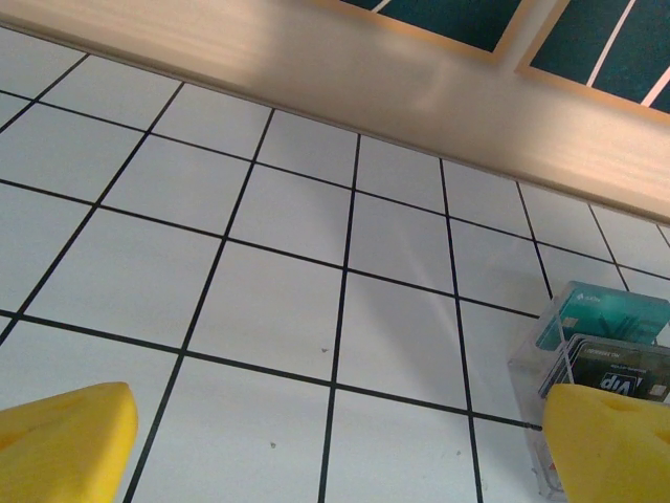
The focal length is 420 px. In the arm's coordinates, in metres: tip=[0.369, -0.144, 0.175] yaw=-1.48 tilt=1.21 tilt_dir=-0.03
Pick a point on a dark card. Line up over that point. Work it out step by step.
Dark card: pixel (617, 370)
Where the gripper would land: below the picture
Offset right in the picture ≈ 0.231 m
Offset up in the picture ≈ 0.090 m
Picture right, in the arm's axes = (cos(yaw), sin(yaw)) = (cos(-1.48), sin(-1.48)) = (0.091, -0.996)
Picture up, in the arm's axes = (-sin(yaw), cos(yaw)) = (0.996, 0.091)
Move = offset right · picture right + offset up · picture up = 0.231 · (0.091, -0.996) + 0.090 · (0.996, 0.091) = (0.111, -0.222) m
Target = tip + move = (0.369, -0.144) + (0.111, -0.222) = (0.480, -0.366) m
Length of the move = √(0.111² + (-0.222)²) = 0.248 m
Lined up already (within 0.02 m)? 0.248 ≥ 0.02, so no
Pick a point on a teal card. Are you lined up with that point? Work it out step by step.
Teal card: pixel (601, 312)
Where the gripper would land: below the picture
Offset right in the picture ≈ 0.223 m
Offset up in the picture ≈ 0.125 m
Picture right, in the arm's axes = (cos(yaw), sin(yaw)) = (cos(-1.48), sin(-1.48)) = (0.091, -0.996)
Picture up, in the arm's axes = (-sin(yaw), cos(yaw)) = (0.996, 0.091)
Move = offset right · picture right + offset up · picture up = 0.223 · (0.091, -0.996) + 0.125 · (0.996, 0.091) = (0.145, -0.211) m
Target = tip + move = (0.369, -0.144) + (0.145, -0.211) = (0.514, -0.355) m
Length of the move = √(0.145² + (-0.211)²) = 0.256 m
Lined up (within 0.02 m)? 0.256 ≥ 0.02, so no
